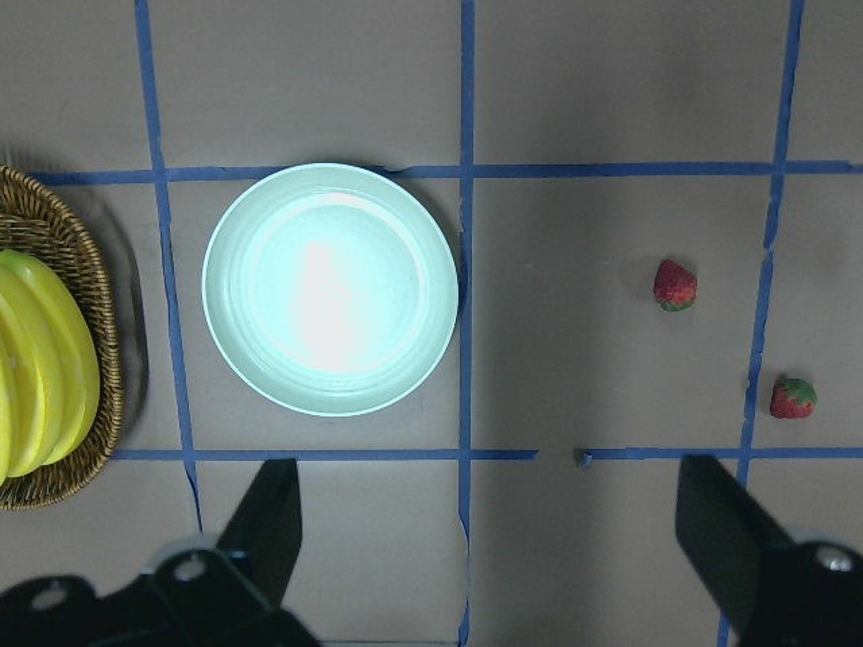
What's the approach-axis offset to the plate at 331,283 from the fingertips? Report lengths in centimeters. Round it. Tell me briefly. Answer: For the fingertips to be even with the plate at 331,283, the arm must advance 34cm.
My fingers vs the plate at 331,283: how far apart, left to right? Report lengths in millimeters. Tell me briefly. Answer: Laterally, the plate at 331,283 lies away from the gripper tips by 107mm to the left.
